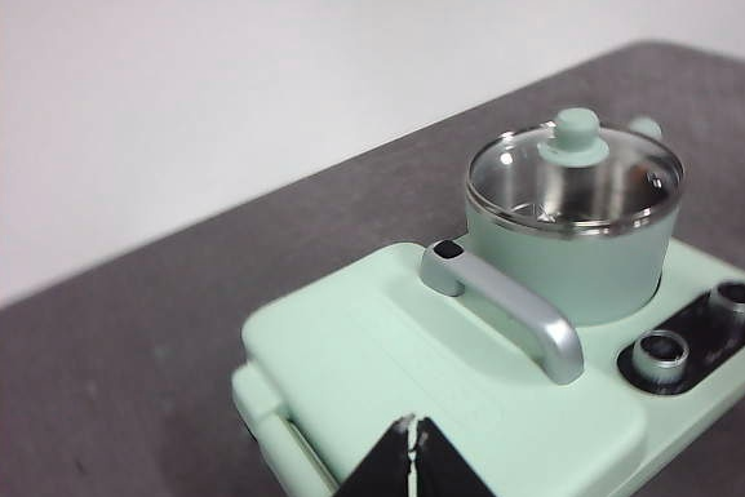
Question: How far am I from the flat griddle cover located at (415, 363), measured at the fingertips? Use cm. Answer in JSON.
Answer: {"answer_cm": 26.6}

